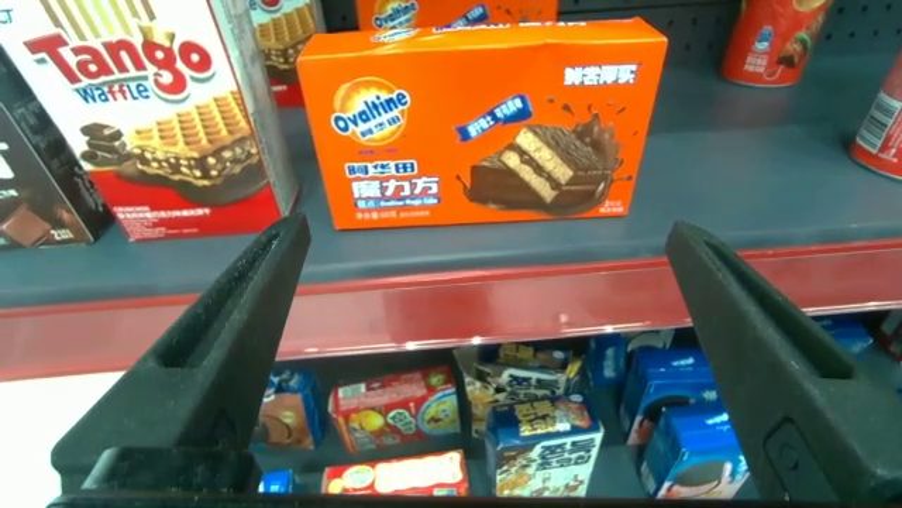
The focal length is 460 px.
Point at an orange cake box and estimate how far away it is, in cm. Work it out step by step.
Pixel: (481, 120)
Endpoints: (312, 132), (650, 115)
Size in pixels = sqrt((650 - 312)^2 + (132 - 115)^2) = 338 px
Real size ≈ 17.4 cm
Distance = focal length * real size / size in pixels = 460 * 17.4 / 338 = 23.7 cm
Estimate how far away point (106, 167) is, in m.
0.237
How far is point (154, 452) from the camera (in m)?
0.063
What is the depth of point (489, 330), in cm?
25.0
